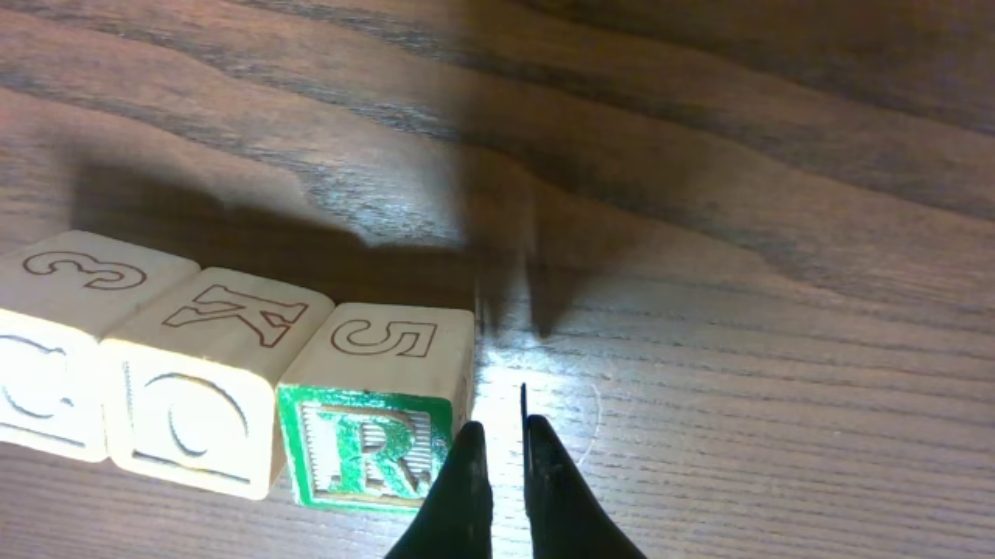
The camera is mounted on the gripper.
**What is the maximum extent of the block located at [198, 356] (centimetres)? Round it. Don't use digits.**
four centimetres

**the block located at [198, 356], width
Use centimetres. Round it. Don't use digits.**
three centimetres

